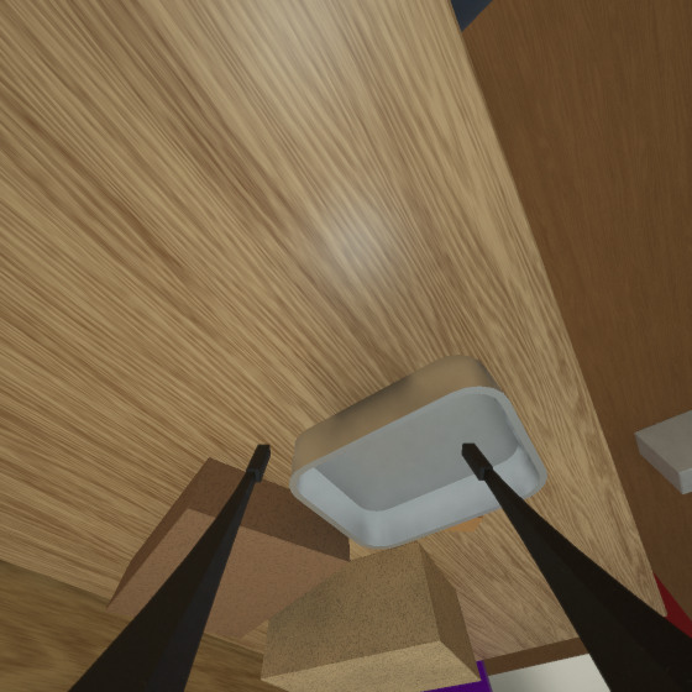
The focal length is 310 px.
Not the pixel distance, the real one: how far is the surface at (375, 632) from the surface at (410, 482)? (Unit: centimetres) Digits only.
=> 17.4
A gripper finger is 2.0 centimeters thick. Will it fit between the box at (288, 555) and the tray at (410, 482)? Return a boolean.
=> false
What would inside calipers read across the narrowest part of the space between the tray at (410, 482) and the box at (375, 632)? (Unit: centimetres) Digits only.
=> 8.0
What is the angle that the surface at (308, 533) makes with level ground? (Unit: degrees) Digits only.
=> 90
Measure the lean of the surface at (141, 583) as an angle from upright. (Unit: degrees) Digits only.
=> 90
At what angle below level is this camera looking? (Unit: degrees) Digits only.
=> 59
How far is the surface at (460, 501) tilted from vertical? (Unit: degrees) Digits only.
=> 0
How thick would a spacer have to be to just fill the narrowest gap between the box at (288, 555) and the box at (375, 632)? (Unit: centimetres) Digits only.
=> 1.6
